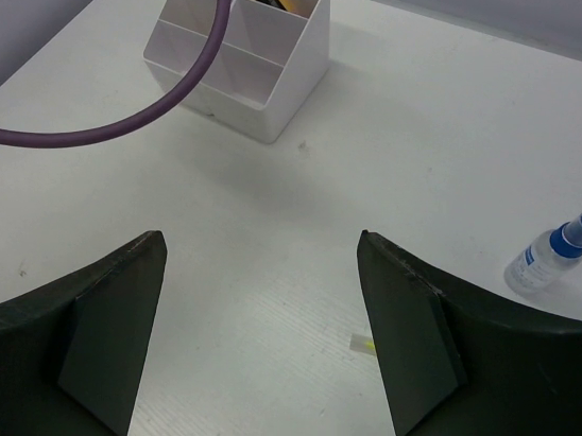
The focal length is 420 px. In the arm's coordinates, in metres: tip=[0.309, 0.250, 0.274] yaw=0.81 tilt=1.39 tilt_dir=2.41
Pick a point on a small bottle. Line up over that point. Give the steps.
Small bottle: pixel (561, 247)
Where the gripper would land: (313, 353)
Offset right in the image: about 0.189 m
Offset up in the image: about 0.053 m
Image right, in the arm's axes = (cos(yaw), sin(yaw)) = (cos(0.81), sin(0.81)) = (0.689, 0.724)
Image up, in the arm's axes = (-sin(yaw), cos(yaw)) = (-0.724, 0.689)
Move = offset right * image right + offset up * image up = 0.189 * (0.689, 0.724) + 0.053 * (-0.724, 0.689) = (0.092, 0.173) m
New position = tip + move = (0.309, 0.250) + (0.092, 0.173) = (0.401, 0.423) m
Length of the move = sqrt(0.092^2 + 0.173^2) = 0.196 m
Lined up before the move (within 0.02 m)? 0.196 >= 0.02, so no
